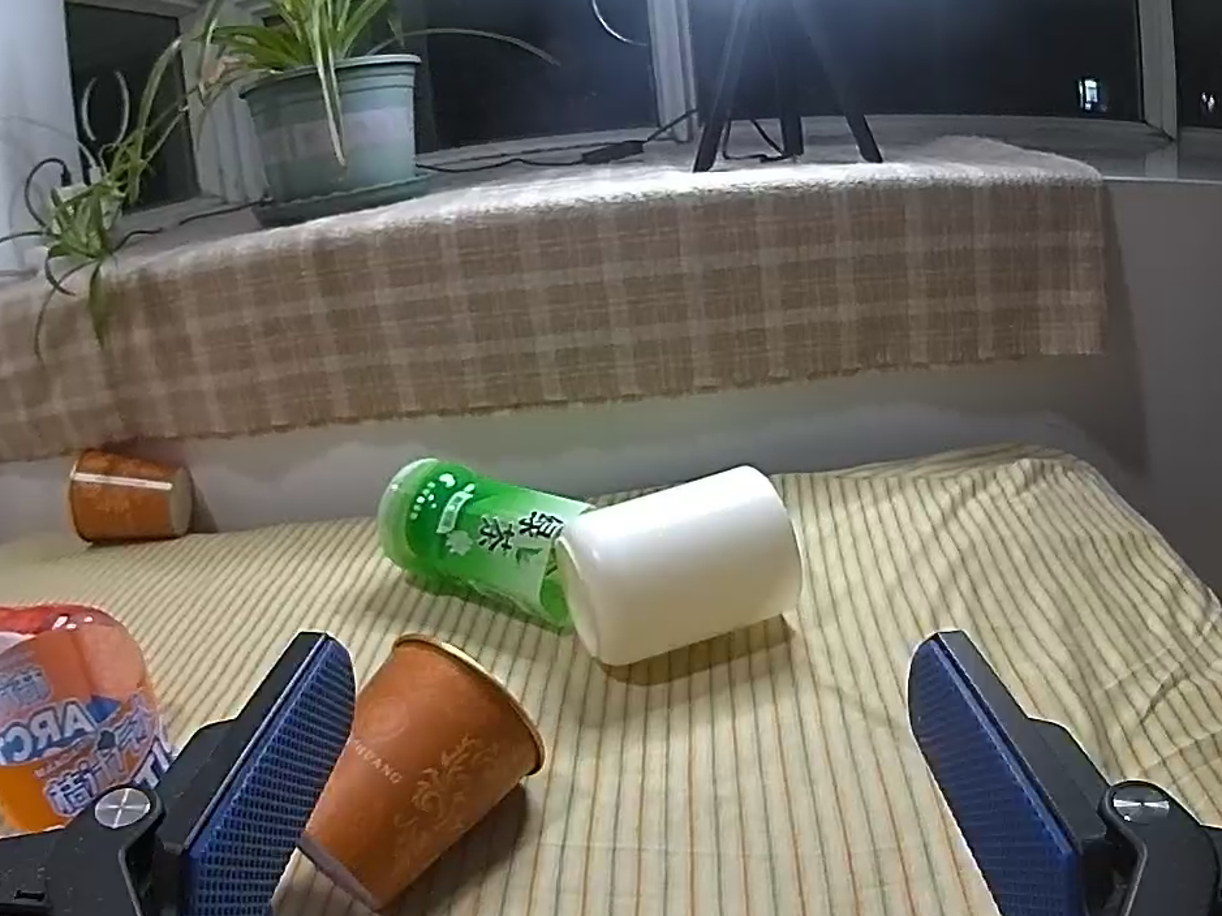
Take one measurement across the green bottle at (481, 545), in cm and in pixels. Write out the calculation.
Physical size ≈ 6.4 cm
Opposite edges: (467, 597), (501, 481)
Size in pixels = √((501 - 467)² + (597 - 481)²) = 121 px
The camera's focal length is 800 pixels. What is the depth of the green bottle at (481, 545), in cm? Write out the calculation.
Distance = focal length · physical size / size in pixels = 800 · 6.4 / 121 = 42.3 cm
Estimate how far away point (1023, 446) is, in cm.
51.1
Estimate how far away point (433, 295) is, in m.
0.486
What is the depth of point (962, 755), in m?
0.092
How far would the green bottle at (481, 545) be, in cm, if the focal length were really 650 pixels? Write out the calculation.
Distance = focal length · physical size / size in pixels = 650 · 6.4 / 121 = 34.4 cm
